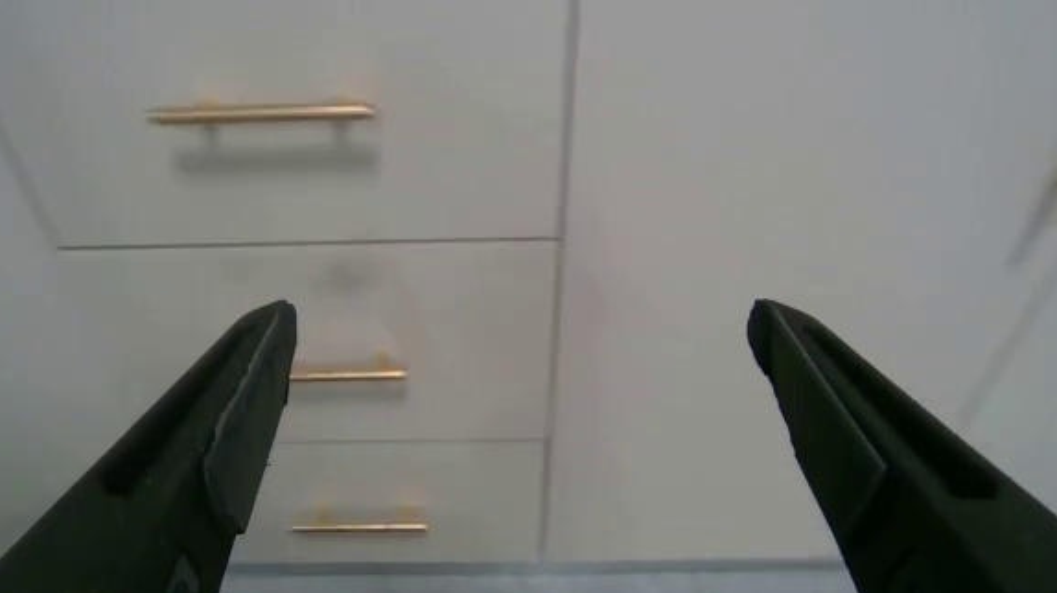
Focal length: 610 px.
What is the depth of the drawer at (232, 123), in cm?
42.8
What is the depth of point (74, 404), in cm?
59.7
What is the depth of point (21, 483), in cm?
67.7
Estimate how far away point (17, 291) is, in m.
0.512
